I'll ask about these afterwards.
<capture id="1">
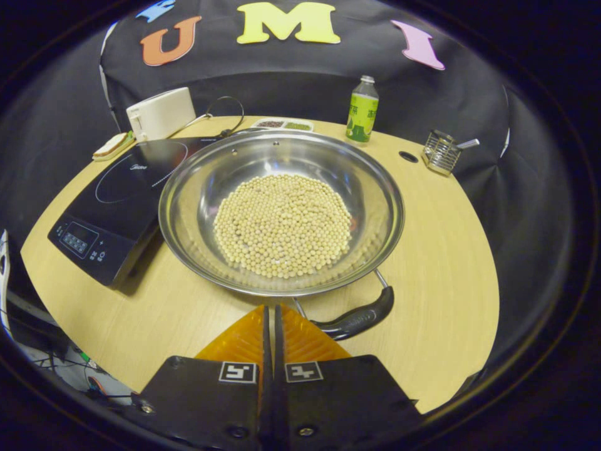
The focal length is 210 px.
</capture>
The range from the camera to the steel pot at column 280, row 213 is 26.0 cm.
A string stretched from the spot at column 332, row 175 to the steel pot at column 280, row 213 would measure 10.4 cm.
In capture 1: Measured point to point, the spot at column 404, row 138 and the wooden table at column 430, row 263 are 64.7 cm apart.
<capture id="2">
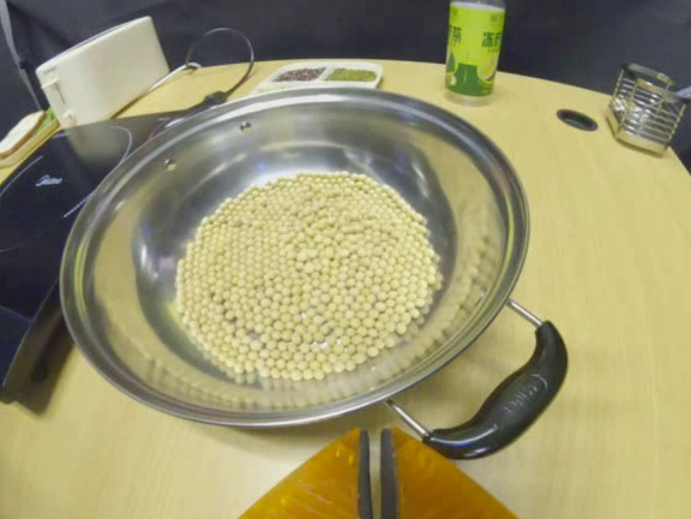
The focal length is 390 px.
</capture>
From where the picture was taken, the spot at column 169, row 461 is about 18.0 cm away.
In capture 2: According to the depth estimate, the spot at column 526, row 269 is 25.2 cm from the camera.
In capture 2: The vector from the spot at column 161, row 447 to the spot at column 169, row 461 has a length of 1.1 cm.
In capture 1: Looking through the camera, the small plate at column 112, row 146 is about 36.7 cm away.
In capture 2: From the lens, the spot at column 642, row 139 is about 34.3 cm away.
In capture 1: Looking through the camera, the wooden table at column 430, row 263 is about 24.1 cm away.
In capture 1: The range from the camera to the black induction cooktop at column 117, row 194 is 21.2 cm.
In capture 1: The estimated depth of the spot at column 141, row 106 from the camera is 31.3 cm.
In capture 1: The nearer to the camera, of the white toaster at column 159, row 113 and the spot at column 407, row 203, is the spot at column 407, row 203.
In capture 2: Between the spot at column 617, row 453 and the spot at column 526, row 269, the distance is 15.6 cm.
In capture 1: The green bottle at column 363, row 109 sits 37.2 cm from the camera.
